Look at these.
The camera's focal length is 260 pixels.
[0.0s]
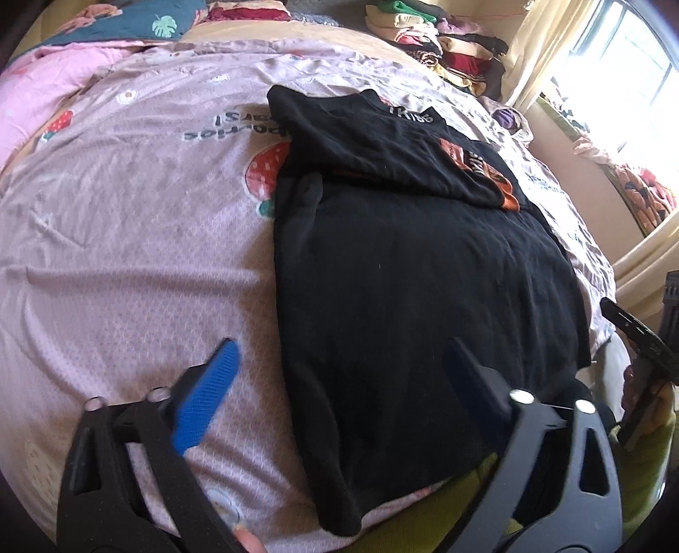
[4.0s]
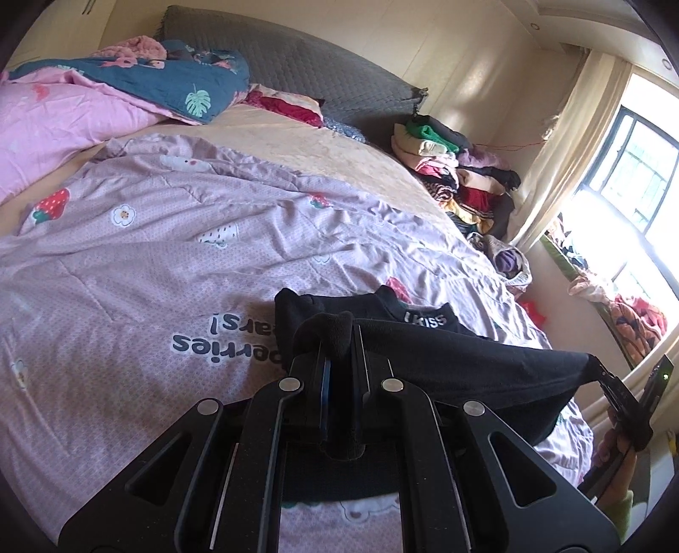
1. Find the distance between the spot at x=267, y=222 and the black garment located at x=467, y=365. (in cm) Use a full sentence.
The Euclidean distance from the spot at x=267, y=222 to the black garment located at x=467, y=365 measures 32.6 centimeters.
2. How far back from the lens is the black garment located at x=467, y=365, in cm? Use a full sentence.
In this image, the depth of the black garment located at x=467, y=365 is roughly 17.1 centimeters.
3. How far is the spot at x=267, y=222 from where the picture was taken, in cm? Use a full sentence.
From the viewpoint of this photo, the spot at x=267, y=222 is 38.1 centimeters away.
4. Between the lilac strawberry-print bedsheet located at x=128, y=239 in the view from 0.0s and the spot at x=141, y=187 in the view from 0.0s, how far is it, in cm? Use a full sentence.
In the real scene, the spot at x=141, y=187 in the view from 0.0s and the lilac strawberry-print bedsheet located at x=128, y=239 in the view from 0.0s are separated by 5.6 centimeters, point to point.
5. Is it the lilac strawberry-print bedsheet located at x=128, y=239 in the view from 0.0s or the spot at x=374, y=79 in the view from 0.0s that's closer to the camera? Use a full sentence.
Of the two, the lilac strawberry-print bedsheet located at x=128, y=239 in the view from 0.0s and the spot at x=374, y=79 in the view from 0.0s, the one nearest the camera is the lilac strawberry-print bedsheet located at x=128, y=239 in the view from 0.0s.
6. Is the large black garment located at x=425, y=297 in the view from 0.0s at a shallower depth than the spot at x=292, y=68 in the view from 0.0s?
Yep.
